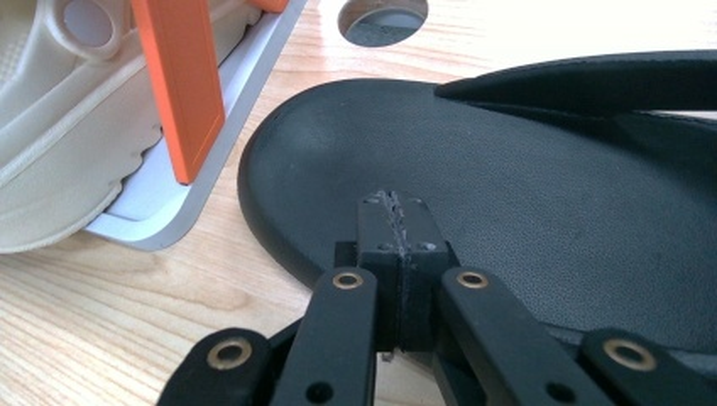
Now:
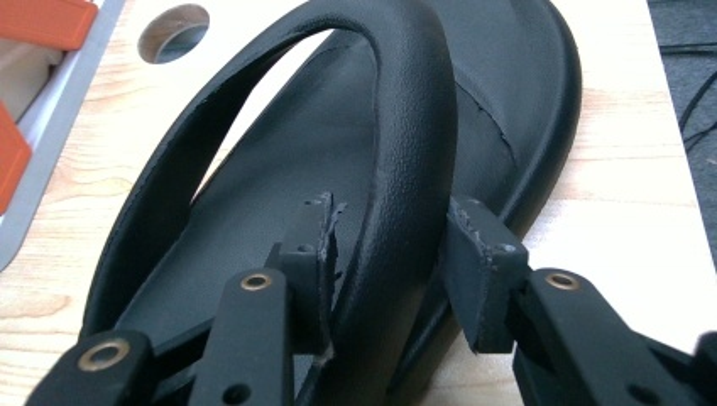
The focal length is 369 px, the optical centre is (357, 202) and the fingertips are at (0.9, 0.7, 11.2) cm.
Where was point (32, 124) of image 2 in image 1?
[228, 84]
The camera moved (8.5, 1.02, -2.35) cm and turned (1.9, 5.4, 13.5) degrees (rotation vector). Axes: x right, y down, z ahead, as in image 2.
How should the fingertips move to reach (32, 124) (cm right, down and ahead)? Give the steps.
In image 1: (228, 84)
Lens distortion: small
Without the rotation = (228, 84) rotated by (-1.9, -5.4, -13.5) degrees = (165, 131)
Shift in x = 165 - 32 = 133 px
Pixels from centre = 165 - 357 = -192 px
Depth = (focal length * move right - pixels from centre * move ahead) / shift = (369 * 8.5 - (-192) * (-2.35)) / 133 = (3136.5 - 451.2) / 133 = 2685.3 / 133 = 20.2 cm
Right of the camera ≈ -18.0 cm
Down from the camera ≈ -4.3 cm
From the fingertips = (right, down, depth) - fingertips = (-18.0, -4.3, 20.2) - (0.9, 0.7, 11.2) = (-18.9, -5.0, 9.0) cm
Would the fingertips close on that exact spot? no
